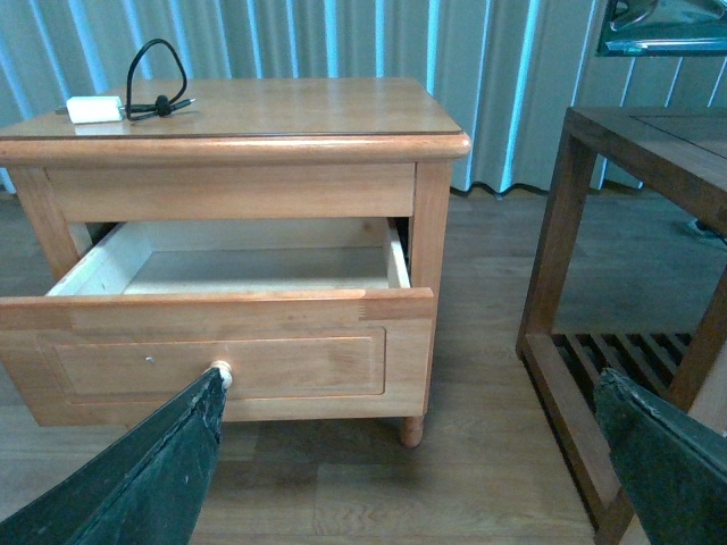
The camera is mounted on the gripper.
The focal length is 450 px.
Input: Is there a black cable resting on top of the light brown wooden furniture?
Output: Yes, a looped black cable rests on top of it.
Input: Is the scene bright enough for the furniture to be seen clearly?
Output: Yes, the lighting is sufficient for the furniture to be seen clearly.
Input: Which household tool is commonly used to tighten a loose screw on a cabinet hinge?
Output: A screwdriver.
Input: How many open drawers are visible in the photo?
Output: One open drawer.
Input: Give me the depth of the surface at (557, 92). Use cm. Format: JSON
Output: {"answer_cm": 148.2}
